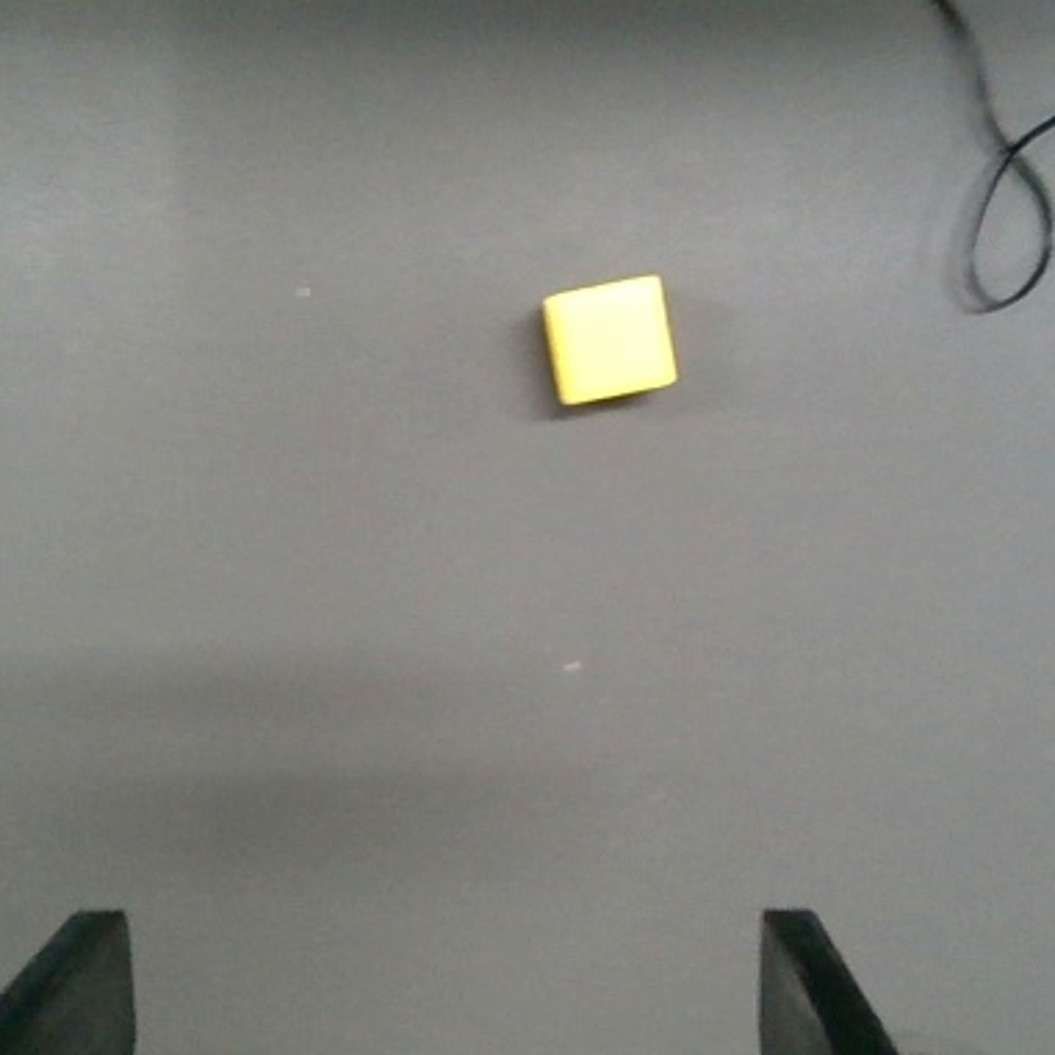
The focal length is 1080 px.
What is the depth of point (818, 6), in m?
0.51
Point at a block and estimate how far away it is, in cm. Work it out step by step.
Position in the image: (605, 341)
Edge pixels: (545, 355), (670, 330)
Size in the image = sqrt((670 - 545)^2 + (355 - 330)^2) = 127 px
Physical size ≈ 5.8 cm
Distance from the camera = focal length * physical size / size in the image = 1080 * 5.8 / 127 = 49.3 cm
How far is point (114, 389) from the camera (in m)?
0.54
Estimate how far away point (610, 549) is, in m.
0.55
